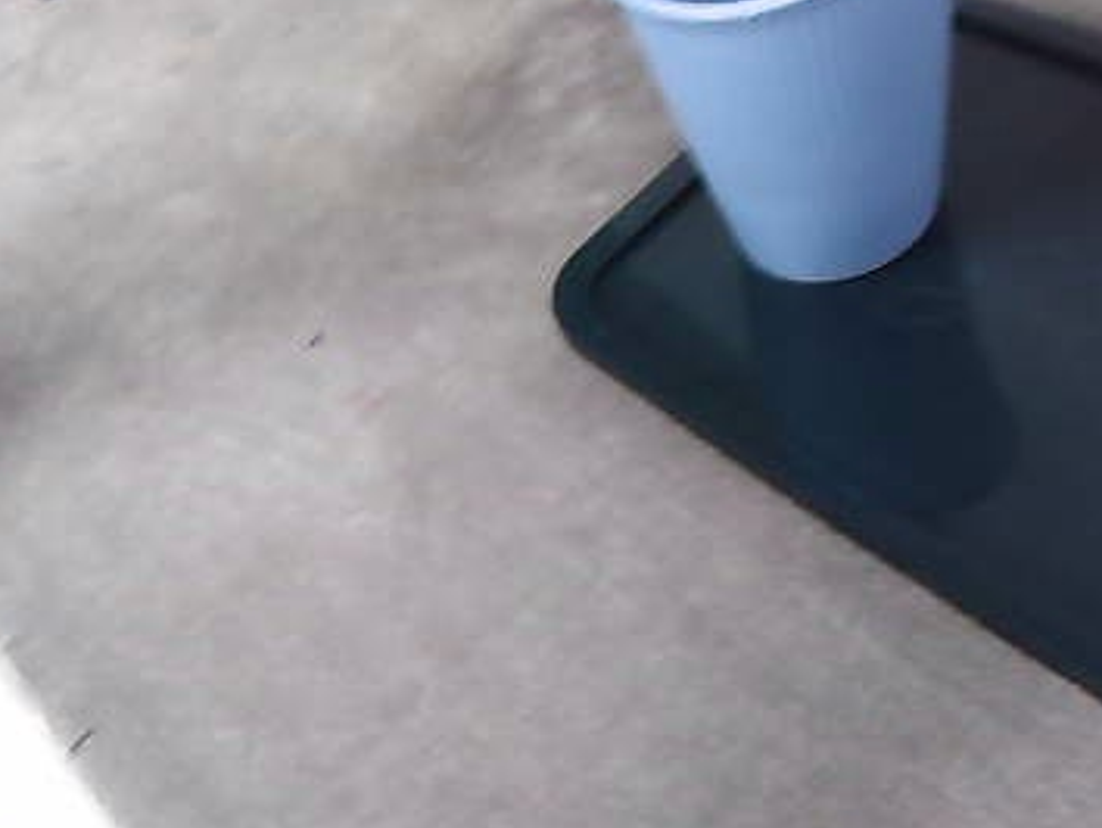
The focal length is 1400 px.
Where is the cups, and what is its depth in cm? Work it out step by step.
Pixel: (786, 17)
Edges: (639, 48), (947, 48)
Size in pixels = 947 − 639 = 308 px
Actual size ≈ 7.4 cm
Distance = focal length × actual size / size in pixels = 1400 × 7.4 / 308 = 33.6 cm
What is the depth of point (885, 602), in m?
0.341
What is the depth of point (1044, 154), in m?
0.387
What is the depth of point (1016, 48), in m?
0.411
